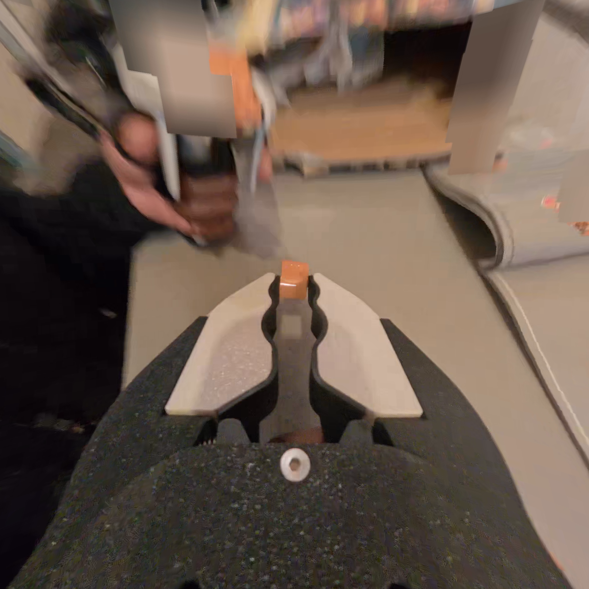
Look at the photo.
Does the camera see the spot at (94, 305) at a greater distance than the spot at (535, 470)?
Yes.
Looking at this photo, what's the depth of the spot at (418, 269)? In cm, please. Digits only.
20.8
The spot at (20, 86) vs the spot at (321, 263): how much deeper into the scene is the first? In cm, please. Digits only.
179.0
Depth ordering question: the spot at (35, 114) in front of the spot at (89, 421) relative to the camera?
No.
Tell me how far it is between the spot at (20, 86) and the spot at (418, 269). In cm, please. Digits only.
339.6
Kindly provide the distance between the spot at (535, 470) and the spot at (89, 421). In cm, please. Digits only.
30.2
